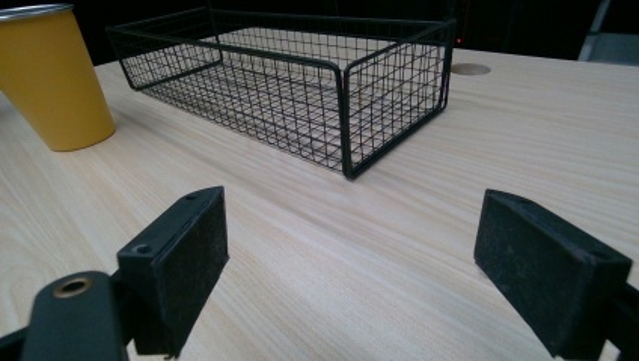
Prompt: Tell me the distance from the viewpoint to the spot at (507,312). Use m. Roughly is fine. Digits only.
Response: 0.14

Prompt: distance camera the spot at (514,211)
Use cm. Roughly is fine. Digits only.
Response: 8

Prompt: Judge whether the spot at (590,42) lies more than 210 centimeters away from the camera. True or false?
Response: False.

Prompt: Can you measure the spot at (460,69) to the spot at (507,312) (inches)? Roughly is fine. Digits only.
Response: 13

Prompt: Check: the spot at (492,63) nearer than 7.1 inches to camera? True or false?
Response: False.

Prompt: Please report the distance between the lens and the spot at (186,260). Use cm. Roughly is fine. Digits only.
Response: 7

